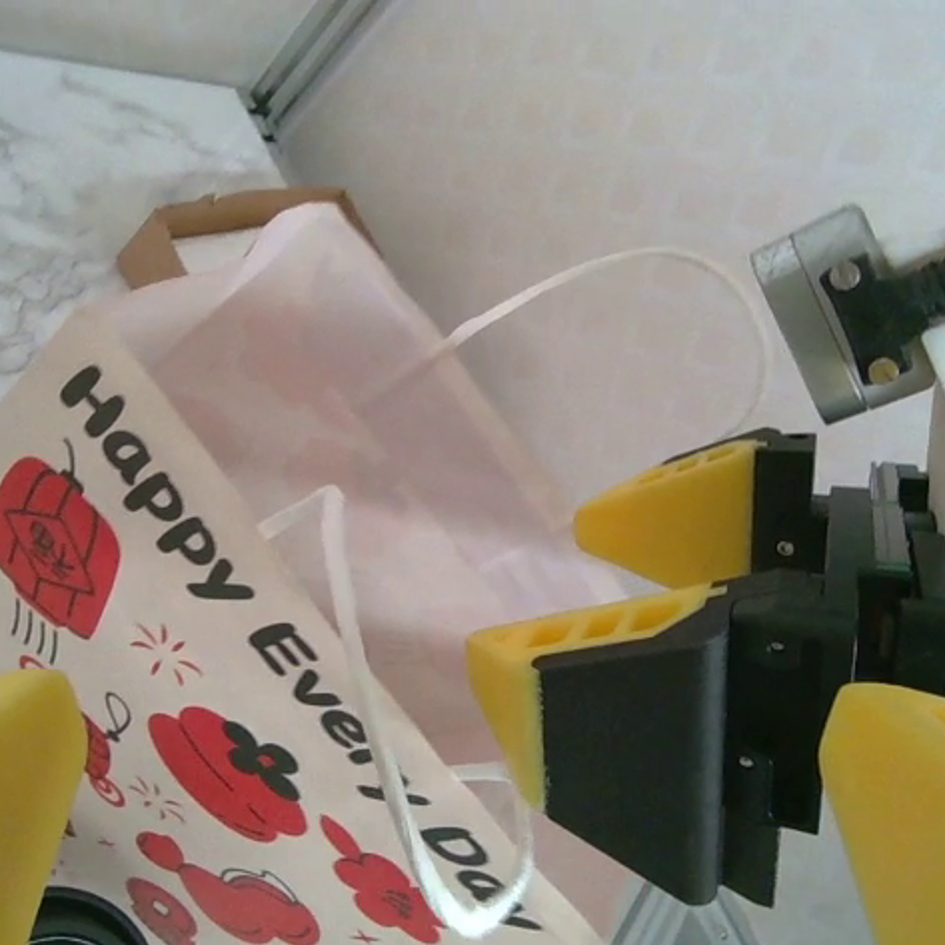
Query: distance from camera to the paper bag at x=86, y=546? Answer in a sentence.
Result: It's about 21.0 centimeters away.
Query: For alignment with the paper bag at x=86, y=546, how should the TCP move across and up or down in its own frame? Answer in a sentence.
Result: Move 10.0 centimeters to the left and 4.8 centimeters down.
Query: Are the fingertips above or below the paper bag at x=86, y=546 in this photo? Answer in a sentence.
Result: The fingertips appear below the paper bag at x=86, y=546 in the photo.
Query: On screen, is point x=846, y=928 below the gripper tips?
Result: Yes.
